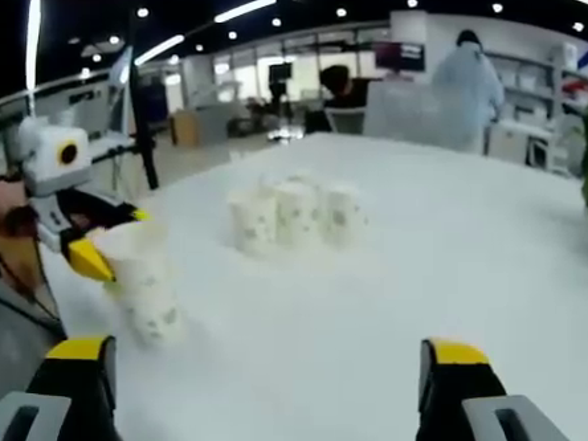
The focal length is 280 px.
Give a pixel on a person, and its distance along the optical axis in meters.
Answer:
(468, 81), 1.626 meters

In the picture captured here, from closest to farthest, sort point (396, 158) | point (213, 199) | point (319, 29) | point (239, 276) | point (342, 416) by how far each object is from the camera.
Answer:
point (342, 416)
point (239, 276)
point (213, 199)
point (396, 158)
point (319, 29)

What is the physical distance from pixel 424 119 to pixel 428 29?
418.9 centimetres

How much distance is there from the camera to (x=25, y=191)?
0.195 metres

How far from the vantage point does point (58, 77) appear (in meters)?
3.637

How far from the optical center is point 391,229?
1.453 ft

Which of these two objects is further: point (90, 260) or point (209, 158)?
point (209, 158)

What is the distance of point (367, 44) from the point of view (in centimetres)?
451.4

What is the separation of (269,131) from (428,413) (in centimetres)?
554.1

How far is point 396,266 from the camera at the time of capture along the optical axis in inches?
13.94

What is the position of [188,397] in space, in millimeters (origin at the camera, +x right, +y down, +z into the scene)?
(-86, 154, 194)

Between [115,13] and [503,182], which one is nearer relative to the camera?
[503,182]

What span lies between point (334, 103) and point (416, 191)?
1.677 m

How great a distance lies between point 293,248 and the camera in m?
0.409

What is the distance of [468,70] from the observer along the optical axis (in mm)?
1607

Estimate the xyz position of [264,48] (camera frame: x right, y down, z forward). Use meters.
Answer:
(-0.533, -3.552, 5.005)

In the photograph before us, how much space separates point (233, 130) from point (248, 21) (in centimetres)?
243.5

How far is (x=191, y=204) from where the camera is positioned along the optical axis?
588 millimetres
